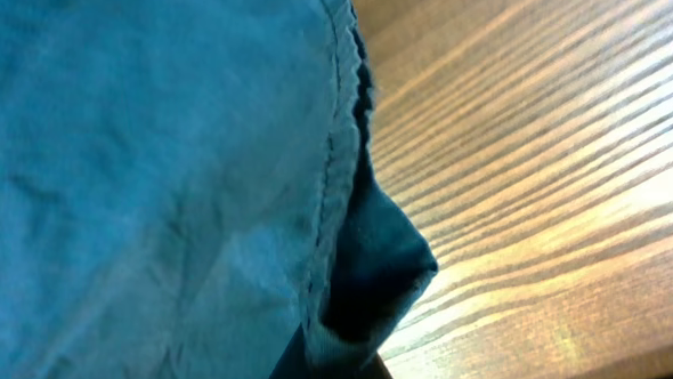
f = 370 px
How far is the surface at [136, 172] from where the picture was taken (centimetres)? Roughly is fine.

roughly 23cm

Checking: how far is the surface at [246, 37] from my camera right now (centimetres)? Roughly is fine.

roughly 19cm

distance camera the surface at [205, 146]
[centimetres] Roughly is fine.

roughly 22cm

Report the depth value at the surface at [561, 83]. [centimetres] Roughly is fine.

roughly 17cm

